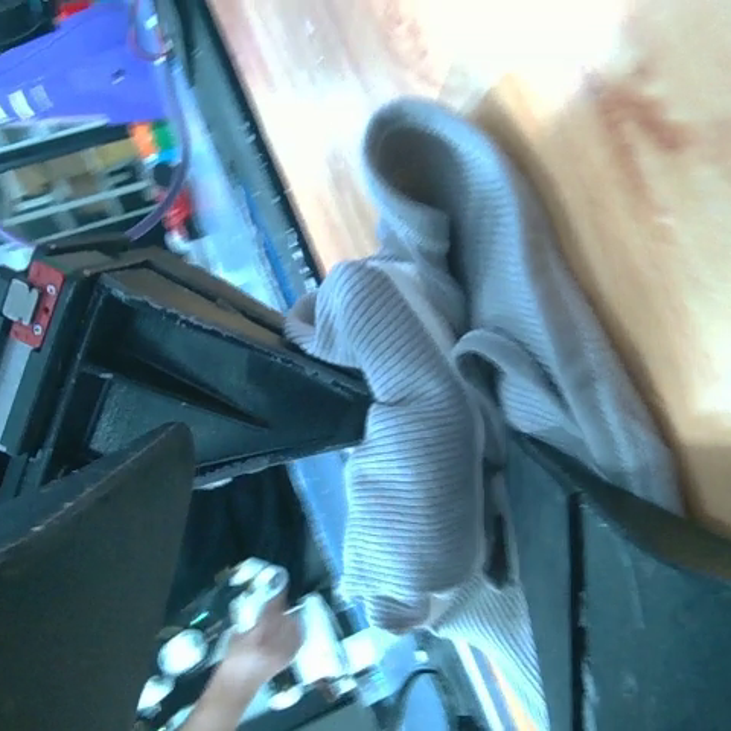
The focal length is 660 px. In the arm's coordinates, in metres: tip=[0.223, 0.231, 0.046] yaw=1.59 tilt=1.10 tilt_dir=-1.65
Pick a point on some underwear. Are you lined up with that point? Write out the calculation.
Underwear: at (419, 442)
Where the gripper would land if lowered vertically: (379, 427)
Error right in the image ≈ 0.010 m
Error up in the image ≈ 0.004 m
Image right, in the arm's axes = (cos(yaw), sin(yaw)) = (cos(1.59), sin(1.59)) = (-0.019, 1.000)
Image up, in the arm's axes = (-sin(yaw), cos(yaw)) = (-1.000, -0.019)
Move = error right × image right + error up × image up = 0.010 × (-0.019, 1.000) + 0.004 × (-1.000, -0.019) = (-0.004, 0.010) m
Target = tip + move = (0.223, 0.231) + (-0.004, 0.010) = (0.219, 0.241) m
Distance to move = √((-0.004)² + 0.010²) = 0.011 m
Lined up (within 0.02 m)? 0.011 < 0.02, so yes
